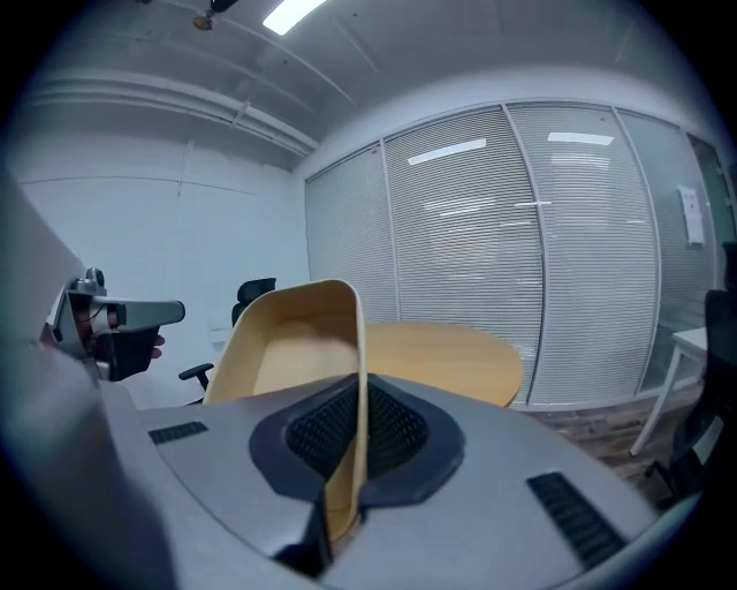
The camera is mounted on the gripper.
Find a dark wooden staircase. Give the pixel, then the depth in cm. This image doesn't seem to have a dark wooden staircase in it.
